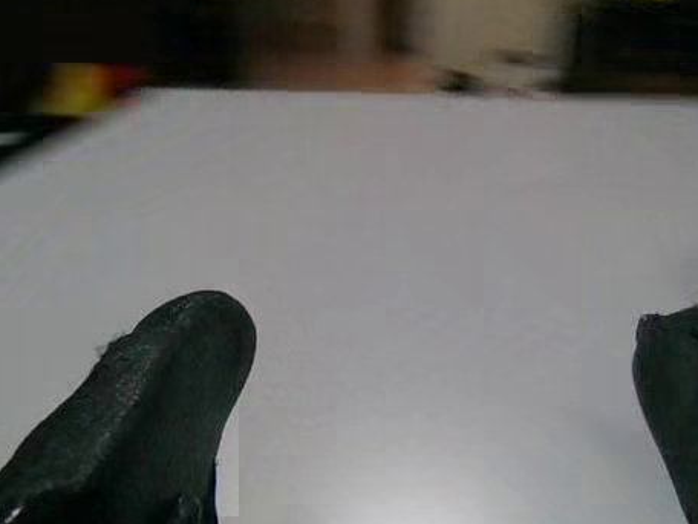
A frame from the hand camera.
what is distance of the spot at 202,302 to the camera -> 9.6 cm
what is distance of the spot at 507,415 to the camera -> 26.5 cm
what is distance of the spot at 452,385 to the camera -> 28.6 cm
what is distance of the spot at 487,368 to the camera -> 29.5 cm
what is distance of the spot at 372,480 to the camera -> 23.9 cm
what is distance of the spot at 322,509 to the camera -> 22.8 cm
